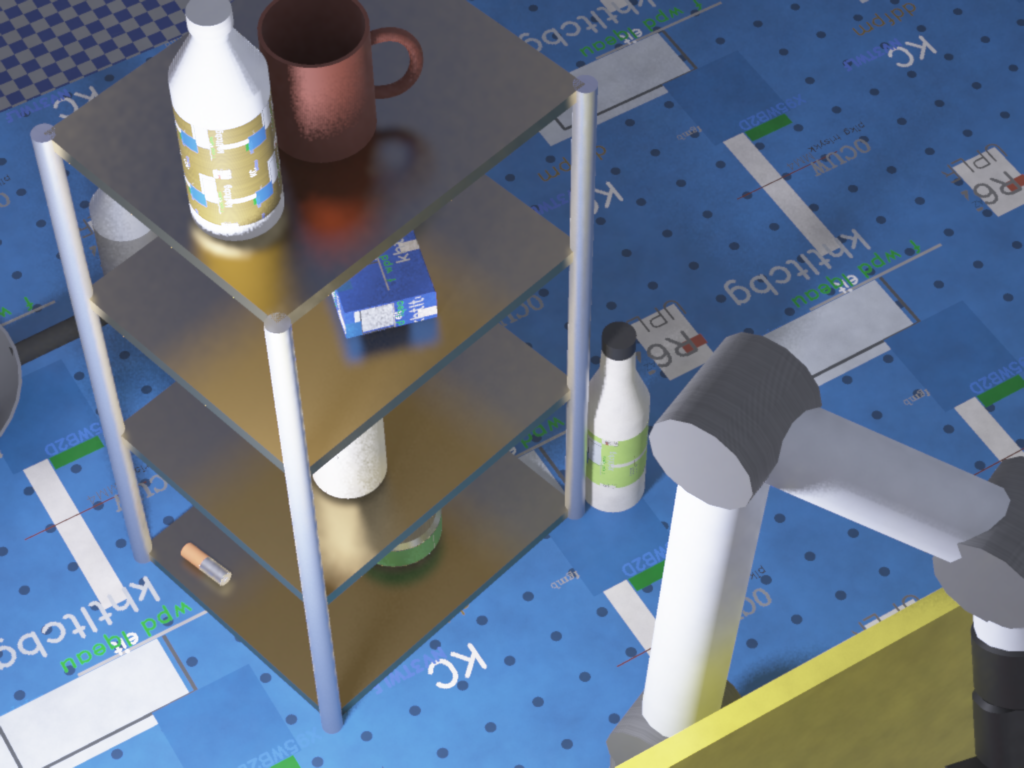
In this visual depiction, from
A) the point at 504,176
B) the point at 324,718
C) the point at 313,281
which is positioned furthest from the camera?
the point at 504,176

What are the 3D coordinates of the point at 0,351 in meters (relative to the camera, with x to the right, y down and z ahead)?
(-0.489, -0.031, 2.369)

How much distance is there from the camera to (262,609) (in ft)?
7.275

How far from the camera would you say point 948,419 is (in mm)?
2350

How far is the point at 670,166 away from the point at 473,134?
76.5cm

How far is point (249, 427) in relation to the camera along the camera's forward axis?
187.6cm

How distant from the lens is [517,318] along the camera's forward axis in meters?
2.425

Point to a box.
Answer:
[387,291]

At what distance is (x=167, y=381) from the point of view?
2.383 meters

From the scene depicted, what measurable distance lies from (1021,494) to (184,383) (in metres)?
0.640

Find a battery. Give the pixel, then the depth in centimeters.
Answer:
(206,564), 222.9 centimeters

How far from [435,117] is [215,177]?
197 mm

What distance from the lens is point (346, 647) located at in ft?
7.198

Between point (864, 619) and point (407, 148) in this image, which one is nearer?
point (407, 148)

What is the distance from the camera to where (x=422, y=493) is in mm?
2065

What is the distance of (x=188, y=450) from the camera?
2.092 meters

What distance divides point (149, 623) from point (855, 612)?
2.078ft

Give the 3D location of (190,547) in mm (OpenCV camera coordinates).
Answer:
(-290, 148, 2240)

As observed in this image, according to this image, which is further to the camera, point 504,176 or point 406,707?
point 504,176
